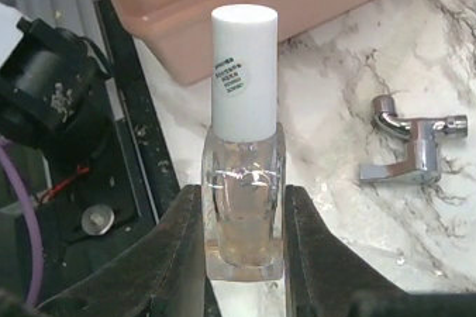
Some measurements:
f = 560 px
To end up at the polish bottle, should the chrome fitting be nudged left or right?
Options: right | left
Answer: left
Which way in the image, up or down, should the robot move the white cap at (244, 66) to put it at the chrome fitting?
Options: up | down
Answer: down
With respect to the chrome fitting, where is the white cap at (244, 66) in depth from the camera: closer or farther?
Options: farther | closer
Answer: closer
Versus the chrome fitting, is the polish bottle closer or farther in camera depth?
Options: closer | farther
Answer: closer
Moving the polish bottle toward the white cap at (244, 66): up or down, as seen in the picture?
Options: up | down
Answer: up
